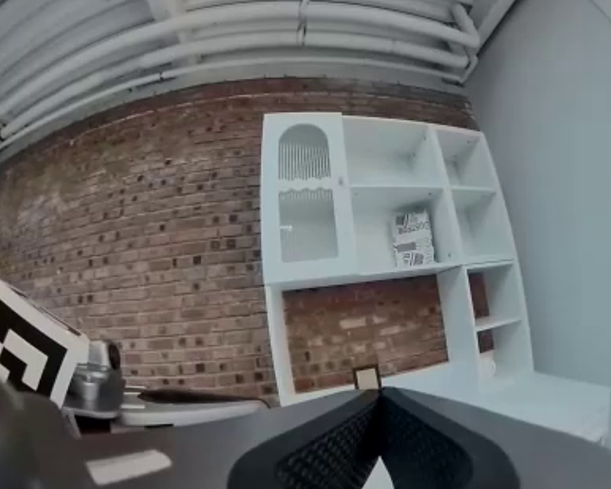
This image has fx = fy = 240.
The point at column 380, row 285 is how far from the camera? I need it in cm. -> around 102 cm
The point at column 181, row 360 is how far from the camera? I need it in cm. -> around 98 cm
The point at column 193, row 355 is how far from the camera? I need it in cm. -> around 99 cm
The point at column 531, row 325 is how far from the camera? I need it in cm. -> around 80 cm
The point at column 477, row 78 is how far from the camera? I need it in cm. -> around 115 cm
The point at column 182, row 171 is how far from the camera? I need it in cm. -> around 121 cm
